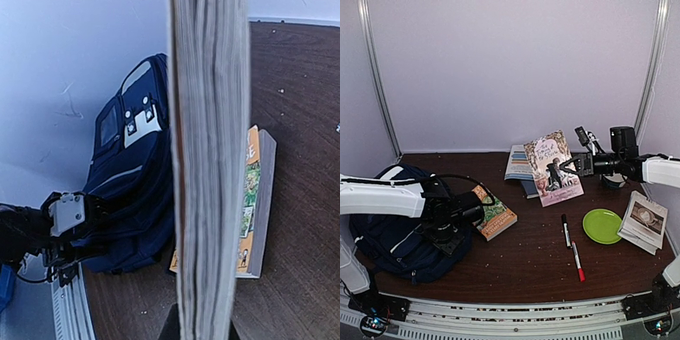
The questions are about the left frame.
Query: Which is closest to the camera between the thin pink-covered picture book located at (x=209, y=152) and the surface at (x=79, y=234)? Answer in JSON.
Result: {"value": "thin pink-covered picture book located at (x=209, y=152)"}
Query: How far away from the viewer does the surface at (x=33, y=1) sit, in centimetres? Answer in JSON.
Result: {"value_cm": 59.9}
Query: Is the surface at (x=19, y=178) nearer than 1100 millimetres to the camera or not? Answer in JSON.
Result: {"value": true}
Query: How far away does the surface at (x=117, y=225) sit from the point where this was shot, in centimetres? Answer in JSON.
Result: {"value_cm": 45.8}
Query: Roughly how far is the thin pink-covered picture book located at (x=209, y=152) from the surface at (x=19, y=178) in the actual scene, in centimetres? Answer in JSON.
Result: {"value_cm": 86.2}
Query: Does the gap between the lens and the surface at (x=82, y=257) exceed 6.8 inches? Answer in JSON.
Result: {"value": true}
